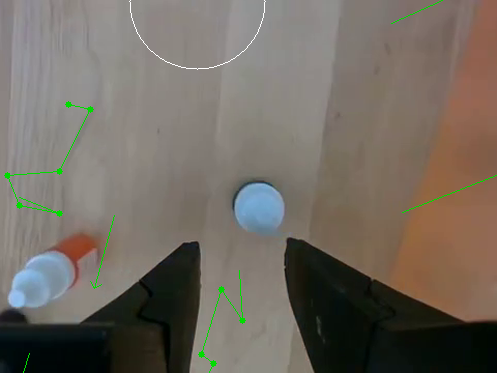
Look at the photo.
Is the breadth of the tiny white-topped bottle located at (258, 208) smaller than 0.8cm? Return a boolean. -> False
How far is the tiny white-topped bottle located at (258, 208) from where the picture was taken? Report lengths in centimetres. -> 12.9
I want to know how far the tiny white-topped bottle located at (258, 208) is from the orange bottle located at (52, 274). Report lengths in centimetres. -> 7.9
